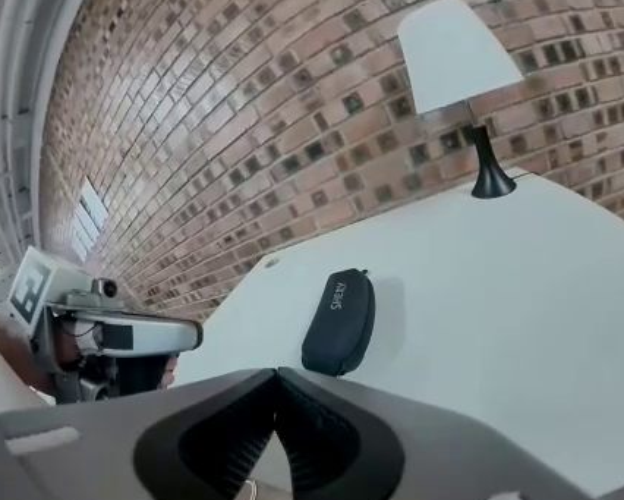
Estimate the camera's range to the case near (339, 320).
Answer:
22.0 cm.
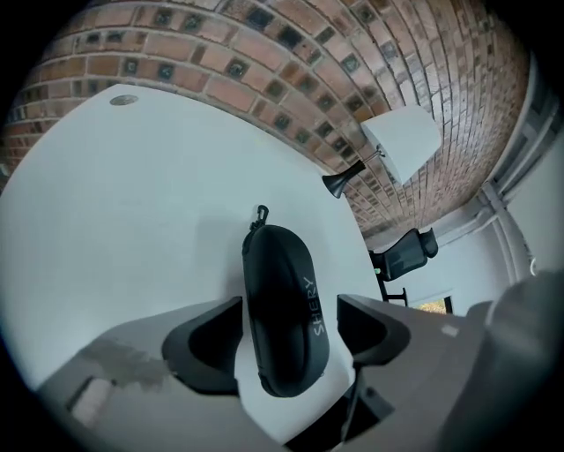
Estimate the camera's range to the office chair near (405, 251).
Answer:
98.6 cm.
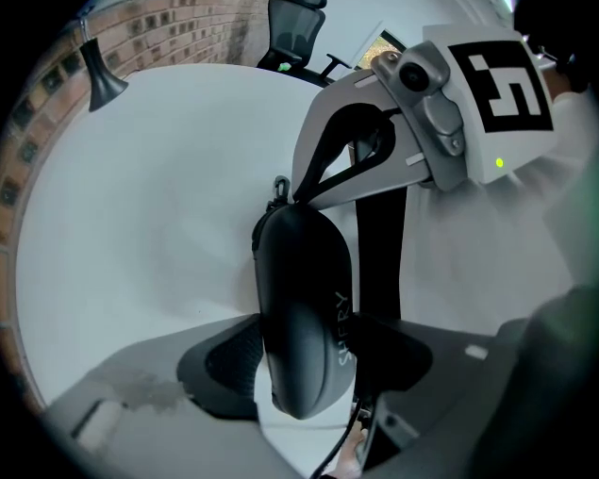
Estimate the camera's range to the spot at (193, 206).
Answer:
11.5 cm.
